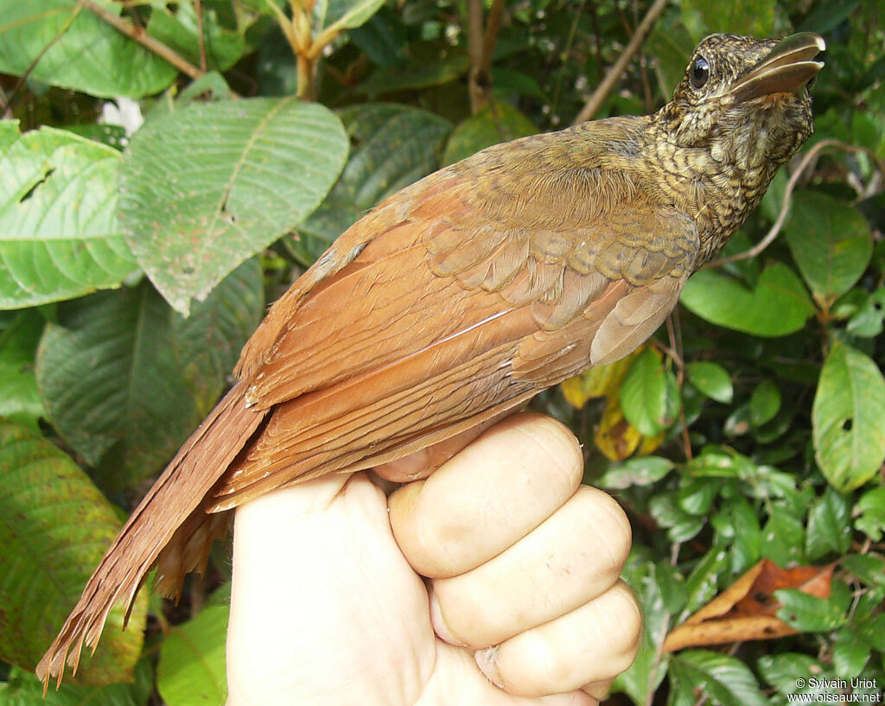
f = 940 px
Quick question, how long is the bird @ (472, 302)?
~24.5 cm
the depth at the bird @ (472, 302)?
~22.5 cm
